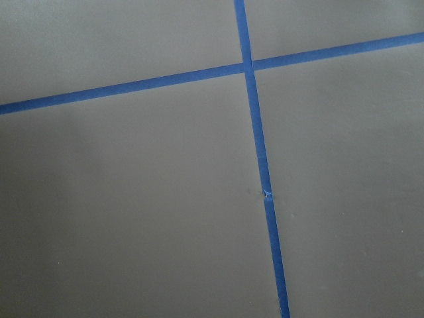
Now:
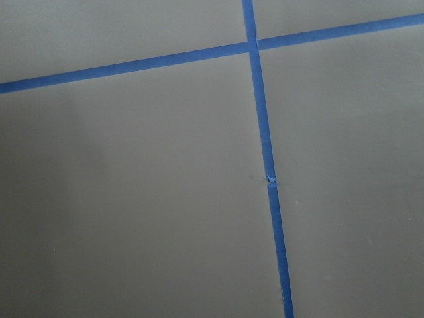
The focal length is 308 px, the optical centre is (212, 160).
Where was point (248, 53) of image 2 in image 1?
[243, 74]
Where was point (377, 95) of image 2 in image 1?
[368, 112]
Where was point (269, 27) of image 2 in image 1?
[264, 48]
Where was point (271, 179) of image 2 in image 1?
[267, 193]
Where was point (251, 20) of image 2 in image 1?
[246, 42]
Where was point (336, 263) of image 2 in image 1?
[331, 274]
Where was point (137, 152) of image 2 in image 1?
[138, 168]
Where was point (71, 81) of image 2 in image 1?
[74, 101]
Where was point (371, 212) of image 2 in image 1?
[365, 225]
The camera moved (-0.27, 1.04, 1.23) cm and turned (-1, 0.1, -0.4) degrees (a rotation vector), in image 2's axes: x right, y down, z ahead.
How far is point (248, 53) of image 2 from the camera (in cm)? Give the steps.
Same point in image 1: (243, 74)
Lens distortion: small
Without the rotation = (243, 74) rotated by (1, -0.1, 0.4) degrees = (243, 68)
Disparity in y = 68 - 53 = 15 px
Pixels from centre = 68 - 160 = -92 px
Depth = (focal length × move down - pixels from centre × move ahead) / disparity = (308 × 1.04 - (-92) × 1.23) / 15 = (320.32 - (-113.16)) / 15 = 433.48 / 15 = 28.9 cm
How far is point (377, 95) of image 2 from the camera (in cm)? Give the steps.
Same point in image 1: (368, 112)
Lens distortion: small
Without the rotation = (368, 112) rotated by (1, -0.1, 0.4) degrees = (368, 108)
Disparity in y = 108 - 95 = 13 px
Pixels from centre = 108 - 160 = -52 px
Depth = (focal length × move down - pixels from centre × move ahead) / disparity = (308 × 1.04 - (-52) × 1.23) / 13 = (320.32 - (-63.96)) / 13 = 384.28 / 13 = 29.6 cm
